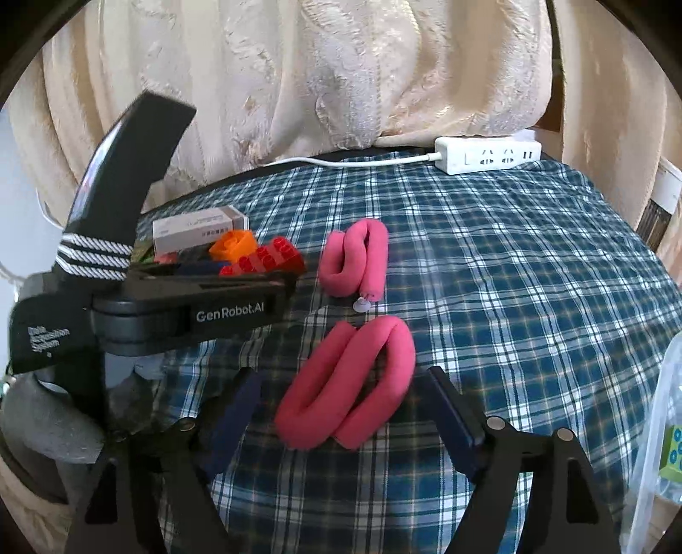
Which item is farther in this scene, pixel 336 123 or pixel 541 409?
pixel 336 123

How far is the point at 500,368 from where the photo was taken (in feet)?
0.401

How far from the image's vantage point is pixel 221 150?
1.209 ft

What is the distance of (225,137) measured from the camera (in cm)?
34.7

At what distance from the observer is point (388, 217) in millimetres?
230

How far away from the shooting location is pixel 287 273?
18.6 centimetres

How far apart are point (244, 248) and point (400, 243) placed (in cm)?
13.3

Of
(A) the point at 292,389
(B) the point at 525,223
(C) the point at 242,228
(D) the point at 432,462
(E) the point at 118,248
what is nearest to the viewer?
(E) the point at 118,248

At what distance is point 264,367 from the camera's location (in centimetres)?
14.9

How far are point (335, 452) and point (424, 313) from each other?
0.315 feet

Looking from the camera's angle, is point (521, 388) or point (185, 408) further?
point (185, 408)

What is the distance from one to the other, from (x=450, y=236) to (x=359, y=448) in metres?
0.173

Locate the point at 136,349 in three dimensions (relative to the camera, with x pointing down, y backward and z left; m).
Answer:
(0.016, -0.063, 0.065)

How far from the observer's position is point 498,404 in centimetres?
11.0

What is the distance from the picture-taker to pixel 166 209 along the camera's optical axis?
0.413m

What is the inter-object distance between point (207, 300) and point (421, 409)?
10.8cm

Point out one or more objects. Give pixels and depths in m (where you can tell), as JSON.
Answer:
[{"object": "white power strip", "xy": [488, 155], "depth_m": 0.267}, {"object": "clear plastic bag", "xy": [665, 431]}, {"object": "folded pink foam roller", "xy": [350, 388], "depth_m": 0.115}]

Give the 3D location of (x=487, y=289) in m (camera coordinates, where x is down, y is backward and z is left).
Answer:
(-0.007, -0.158, -0.097)
